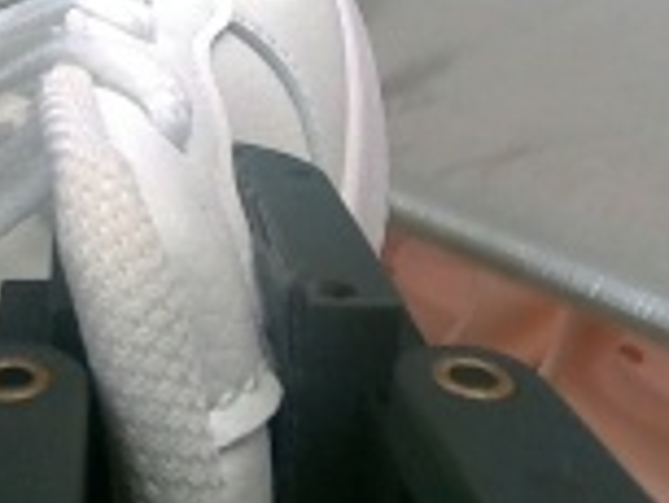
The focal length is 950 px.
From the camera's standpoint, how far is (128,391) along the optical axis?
7.7 cm

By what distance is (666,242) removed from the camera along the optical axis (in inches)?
9.38

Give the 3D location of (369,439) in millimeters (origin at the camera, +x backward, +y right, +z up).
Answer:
(-81, 2, -15)

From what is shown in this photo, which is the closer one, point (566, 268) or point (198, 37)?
point (198, 37)

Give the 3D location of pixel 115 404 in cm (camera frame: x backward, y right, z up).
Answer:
(-7.7, -1.8, -1.3)

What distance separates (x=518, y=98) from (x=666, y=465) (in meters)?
0.168

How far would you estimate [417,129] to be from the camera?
0.285 meters

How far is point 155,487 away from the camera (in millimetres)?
76

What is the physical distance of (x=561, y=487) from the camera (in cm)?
6.6

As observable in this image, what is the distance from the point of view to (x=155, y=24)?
0.131 m

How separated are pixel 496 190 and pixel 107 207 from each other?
7.17 inches

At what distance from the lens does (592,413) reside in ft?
1.357

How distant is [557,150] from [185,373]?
21.4cm

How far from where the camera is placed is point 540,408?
75 mm

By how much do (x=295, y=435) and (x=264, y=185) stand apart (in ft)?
0.098

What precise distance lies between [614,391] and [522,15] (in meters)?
0.165

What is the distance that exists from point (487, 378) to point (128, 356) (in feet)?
0.092

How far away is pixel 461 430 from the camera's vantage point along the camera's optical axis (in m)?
0.070

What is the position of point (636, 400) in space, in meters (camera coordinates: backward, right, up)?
(-0.425, 0.116, -0.058)
